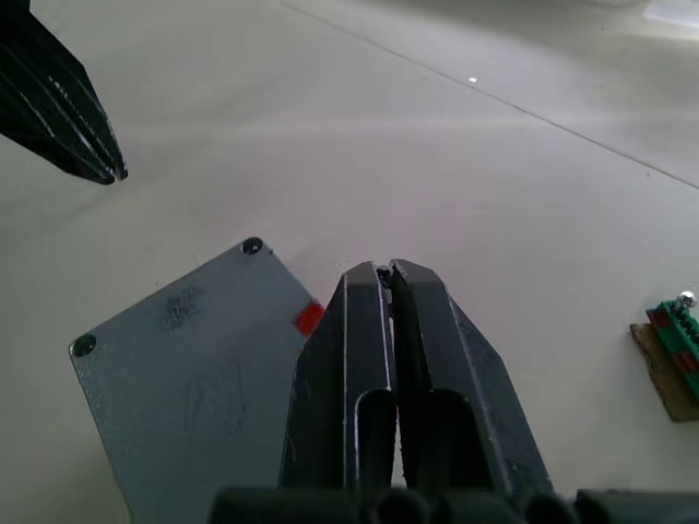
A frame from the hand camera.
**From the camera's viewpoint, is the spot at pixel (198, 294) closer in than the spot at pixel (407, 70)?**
Yes

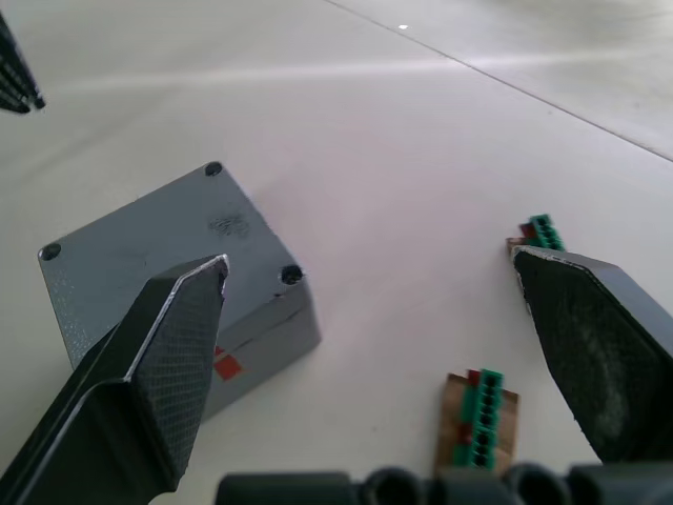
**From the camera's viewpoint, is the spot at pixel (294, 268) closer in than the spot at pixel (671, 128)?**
Yes

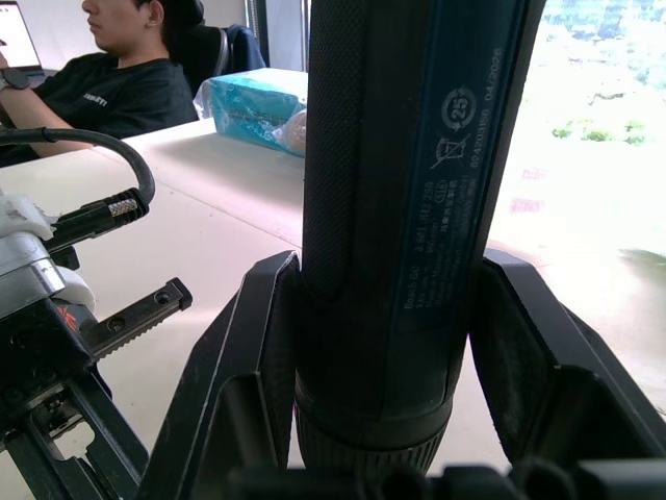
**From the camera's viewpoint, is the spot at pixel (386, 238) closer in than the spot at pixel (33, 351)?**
Yes

